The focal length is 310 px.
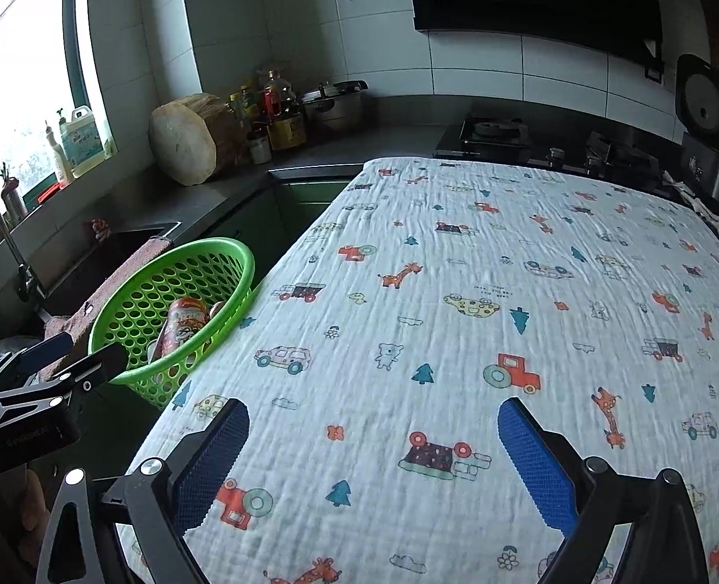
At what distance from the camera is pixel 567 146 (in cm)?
77.8

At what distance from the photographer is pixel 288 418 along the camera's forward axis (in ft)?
0.702

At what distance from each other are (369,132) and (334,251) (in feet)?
2.629

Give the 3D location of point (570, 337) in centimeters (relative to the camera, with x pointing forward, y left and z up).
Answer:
(22.5, -18.3, -3.7)

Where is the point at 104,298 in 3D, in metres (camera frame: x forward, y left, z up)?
(0.432, 0.467, -0.002)

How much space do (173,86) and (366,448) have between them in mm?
1235

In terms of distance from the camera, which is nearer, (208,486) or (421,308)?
(208,486)

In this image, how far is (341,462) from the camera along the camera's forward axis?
183mm

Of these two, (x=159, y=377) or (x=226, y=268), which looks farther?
(x=226, y=268)

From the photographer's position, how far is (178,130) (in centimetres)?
73.9

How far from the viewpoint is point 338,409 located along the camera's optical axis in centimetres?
21.5

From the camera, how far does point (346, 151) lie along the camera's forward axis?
819mm

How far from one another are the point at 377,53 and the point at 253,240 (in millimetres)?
835

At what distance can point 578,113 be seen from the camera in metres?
0.775

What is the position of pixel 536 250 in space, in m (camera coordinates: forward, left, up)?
(0.325, -0.207, 0.052)

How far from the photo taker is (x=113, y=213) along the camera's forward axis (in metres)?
0.783

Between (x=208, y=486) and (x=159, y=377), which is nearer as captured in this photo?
(x=208, y=486)

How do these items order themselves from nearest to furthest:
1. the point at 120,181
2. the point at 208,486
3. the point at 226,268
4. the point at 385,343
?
the point at 208,486 < the point at 385,343 < the point at 226,268 < the point at 120,181

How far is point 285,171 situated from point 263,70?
597 millimetres

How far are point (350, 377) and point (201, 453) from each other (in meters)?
0.167

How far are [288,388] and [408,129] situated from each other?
1.004 m

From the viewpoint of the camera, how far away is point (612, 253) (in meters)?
0.303

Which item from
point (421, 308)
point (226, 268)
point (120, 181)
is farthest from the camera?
point (120, 181)
